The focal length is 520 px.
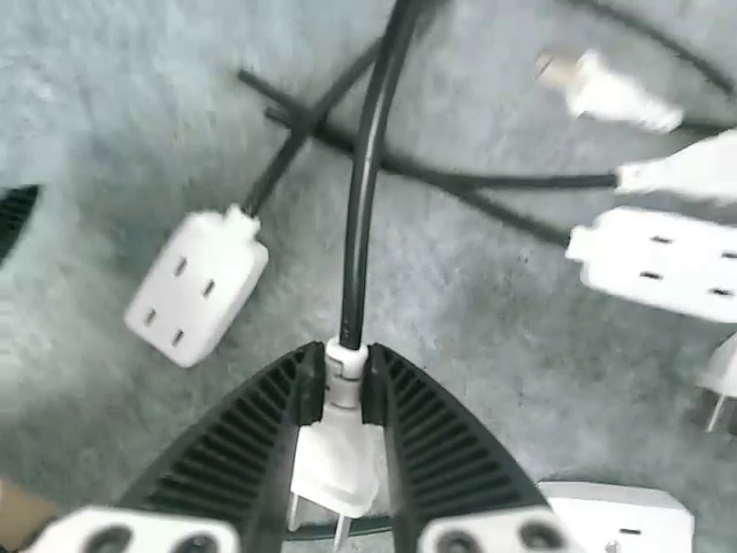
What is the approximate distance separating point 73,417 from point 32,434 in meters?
0.02

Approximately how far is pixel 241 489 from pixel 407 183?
135 mm

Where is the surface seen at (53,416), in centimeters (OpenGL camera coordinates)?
(-12.2, -5.8, -20.7)

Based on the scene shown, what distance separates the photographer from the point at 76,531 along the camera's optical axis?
71mm

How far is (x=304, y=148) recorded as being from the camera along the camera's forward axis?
0.651 ft

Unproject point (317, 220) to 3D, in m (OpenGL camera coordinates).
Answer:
(-0.017, 0.019, -0.199)

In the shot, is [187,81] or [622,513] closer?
[622,513]

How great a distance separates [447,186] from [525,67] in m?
0.05

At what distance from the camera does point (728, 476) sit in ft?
0.62

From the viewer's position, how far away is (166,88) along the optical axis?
8.30 inches

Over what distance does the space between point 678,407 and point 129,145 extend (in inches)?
9.07

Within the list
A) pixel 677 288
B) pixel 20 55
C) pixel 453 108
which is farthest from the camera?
pixel 20 55

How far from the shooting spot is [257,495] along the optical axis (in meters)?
0.08

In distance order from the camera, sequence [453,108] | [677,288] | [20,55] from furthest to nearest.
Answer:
[20,55], [453,108], [677,288]

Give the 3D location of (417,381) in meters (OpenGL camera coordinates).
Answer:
(0.012, -0.025, -0.116)

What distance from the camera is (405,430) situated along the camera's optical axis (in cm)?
10.2

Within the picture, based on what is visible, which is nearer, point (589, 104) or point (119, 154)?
point (589, 104)

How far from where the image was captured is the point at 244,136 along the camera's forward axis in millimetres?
205

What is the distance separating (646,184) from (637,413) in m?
0.08

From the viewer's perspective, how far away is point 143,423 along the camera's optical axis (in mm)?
206

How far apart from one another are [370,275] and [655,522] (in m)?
0.13

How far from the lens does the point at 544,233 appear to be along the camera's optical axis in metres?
0.19

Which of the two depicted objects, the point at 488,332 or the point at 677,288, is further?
the point at 488,332
